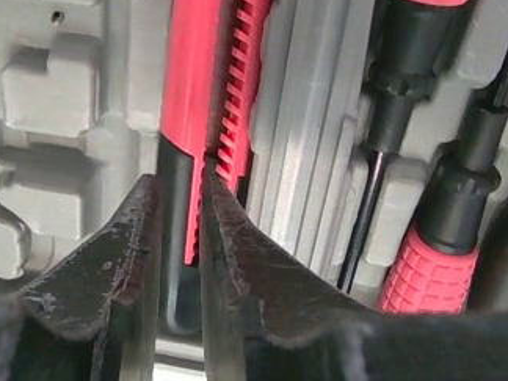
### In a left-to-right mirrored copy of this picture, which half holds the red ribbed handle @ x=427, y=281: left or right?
left

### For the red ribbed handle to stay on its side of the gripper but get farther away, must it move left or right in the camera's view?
right

